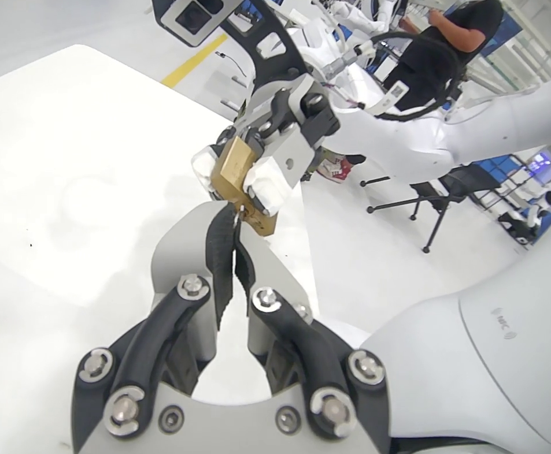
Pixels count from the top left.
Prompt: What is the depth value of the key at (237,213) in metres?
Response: About 0.13 metres.

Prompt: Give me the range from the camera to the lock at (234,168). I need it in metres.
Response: Roughly 0.13 metres from the viewpoint.

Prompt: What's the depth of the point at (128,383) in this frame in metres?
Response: Looks like 0.06 metres.

